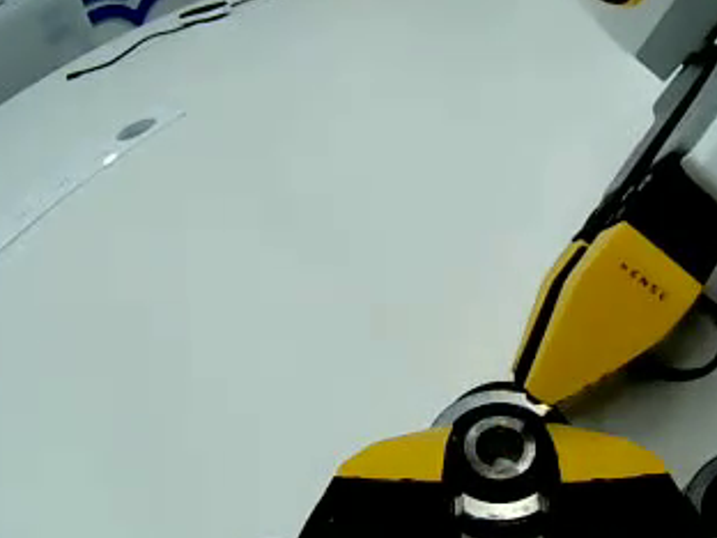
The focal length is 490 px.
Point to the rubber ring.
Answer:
(460,414)

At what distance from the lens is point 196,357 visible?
0.634 ft

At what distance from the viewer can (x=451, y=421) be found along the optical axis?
13.4 cm

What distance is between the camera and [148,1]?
192.1 cm

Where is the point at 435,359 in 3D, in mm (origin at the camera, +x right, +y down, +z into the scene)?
(26, 32, 170)

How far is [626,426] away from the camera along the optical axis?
5.19 inches

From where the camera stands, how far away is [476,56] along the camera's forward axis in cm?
38.6

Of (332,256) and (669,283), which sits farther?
(332,256)

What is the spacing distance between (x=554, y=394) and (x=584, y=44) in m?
0.390

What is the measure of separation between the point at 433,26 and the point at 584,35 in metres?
0.166

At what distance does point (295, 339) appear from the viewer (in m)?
0.191

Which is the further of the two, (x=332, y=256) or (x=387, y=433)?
(x=332, y=256)

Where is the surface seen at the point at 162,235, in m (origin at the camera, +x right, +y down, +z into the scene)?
(-0.114, -0.015, 0.263)

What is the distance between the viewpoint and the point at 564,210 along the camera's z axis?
0.214 meters

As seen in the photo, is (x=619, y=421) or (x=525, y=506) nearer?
(x=525, y=506)

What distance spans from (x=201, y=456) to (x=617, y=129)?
0.924 ft

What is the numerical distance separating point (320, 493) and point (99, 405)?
4.18 inches

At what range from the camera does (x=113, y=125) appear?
16.72 inches
